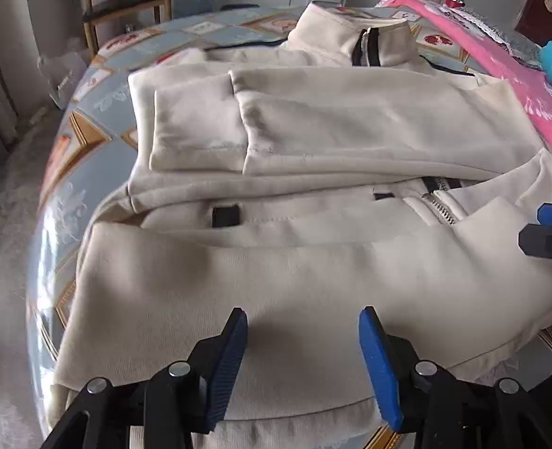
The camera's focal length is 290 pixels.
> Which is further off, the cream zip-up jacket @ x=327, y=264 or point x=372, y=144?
point x=372, y=144
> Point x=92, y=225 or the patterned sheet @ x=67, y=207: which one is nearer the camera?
point x=92, y=225
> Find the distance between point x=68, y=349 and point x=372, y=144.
238 millimeters
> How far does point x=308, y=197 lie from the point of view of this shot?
185 millimeters
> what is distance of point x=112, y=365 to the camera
104 millimeters
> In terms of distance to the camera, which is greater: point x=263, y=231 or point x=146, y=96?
point x=146, y=96
